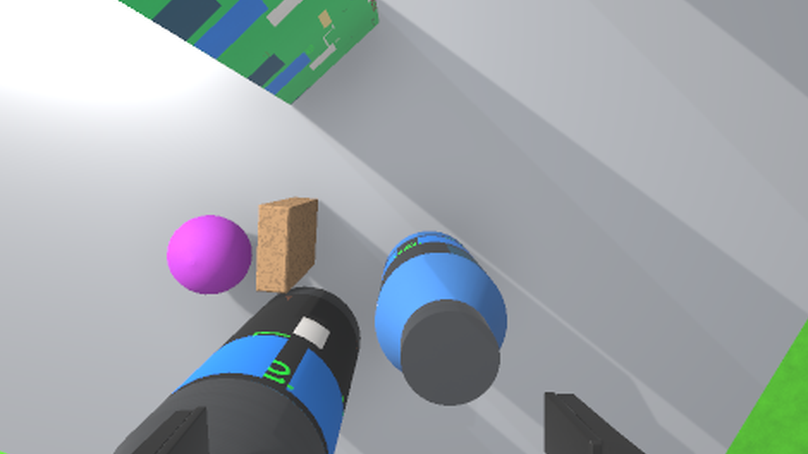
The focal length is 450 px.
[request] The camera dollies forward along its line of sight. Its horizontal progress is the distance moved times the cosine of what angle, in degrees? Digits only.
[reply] 83
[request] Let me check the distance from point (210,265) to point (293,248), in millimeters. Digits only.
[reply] 46
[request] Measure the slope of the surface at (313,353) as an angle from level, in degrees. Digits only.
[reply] 90
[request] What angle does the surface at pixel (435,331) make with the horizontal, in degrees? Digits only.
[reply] 0
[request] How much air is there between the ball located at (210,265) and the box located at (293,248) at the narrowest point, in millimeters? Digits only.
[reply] 17
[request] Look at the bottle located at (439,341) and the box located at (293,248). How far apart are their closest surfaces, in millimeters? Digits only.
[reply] 38
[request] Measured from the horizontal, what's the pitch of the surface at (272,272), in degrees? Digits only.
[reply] 0
